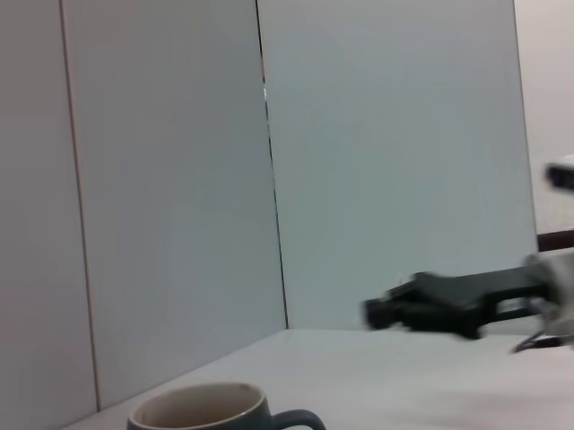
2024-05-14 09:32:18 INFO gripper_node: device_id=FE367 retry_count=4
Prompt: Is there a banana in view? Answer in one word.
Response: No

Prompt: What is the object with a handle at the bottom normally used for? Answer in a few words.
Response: holding drinks

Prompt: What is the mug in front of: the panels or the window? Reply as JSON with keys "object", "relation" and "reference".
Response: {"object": "mug", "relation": "in front of", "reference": "panels"}

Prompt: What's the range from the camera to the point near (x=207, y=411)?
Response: 13.9 inches.

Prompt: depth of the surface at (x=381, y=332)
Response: 32.0 inches.

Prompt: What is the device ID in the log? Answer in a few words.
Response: FE367

